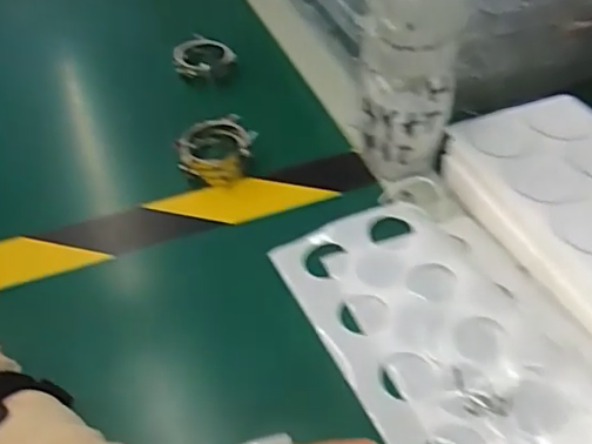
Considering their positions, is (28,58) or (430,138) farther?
(28,58)

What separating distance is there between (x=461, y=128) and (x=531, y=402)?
0.652 ft

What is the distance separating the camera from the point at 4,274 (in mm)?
410

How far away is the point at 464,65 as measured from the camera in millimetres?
528

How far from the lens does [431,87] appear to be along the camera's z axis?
16.11 inches

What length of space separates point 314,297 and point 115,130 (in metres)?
0.651

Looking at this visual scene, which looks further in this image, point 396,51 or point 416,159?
point 416,159

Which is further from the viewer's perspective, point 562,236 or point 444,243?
point 444,243

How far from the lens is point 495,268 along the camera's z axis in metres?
0.412

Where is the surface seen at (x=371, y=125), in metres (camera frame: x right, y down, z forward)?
(0.051, -0.065, 0.457)

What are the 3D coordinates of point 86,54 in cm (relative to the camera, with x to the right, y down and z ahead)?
(-28.4, -22.7, 91.0)

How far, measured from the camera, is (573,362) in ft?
1.167

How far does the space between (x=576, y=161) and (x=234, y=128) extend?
232 millimetres

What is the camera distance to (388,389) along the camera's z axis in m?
0.357

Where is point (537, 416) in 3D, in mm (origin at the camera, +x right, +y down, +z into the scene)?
(120, 97, 336)

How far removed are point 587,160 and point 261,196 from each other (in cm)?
21.3

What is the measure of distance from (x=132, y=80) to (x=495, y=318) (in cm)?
67.9

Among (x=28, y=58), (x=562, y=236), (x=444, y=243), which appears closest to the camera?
(x=562, y=236)

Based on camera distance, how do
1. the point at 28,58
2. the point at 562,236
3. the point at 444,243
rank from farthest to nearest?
1. the point at 28,58
2. the point at 444,243
3. the point at 562,236

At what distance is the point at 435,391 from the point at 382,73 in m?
0.197

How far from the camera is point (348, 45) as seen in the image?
55.2cm

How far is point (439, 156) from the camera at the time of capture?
0.472 metres

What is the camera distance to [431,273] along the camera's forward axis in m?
0.409
